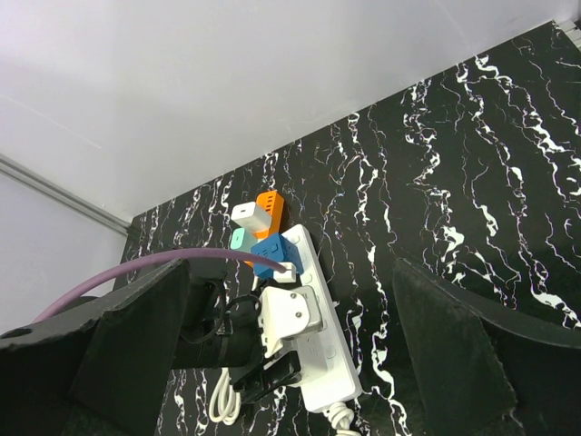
**Are my finger tips less than 230 millimetres off from the white power strip?**
No

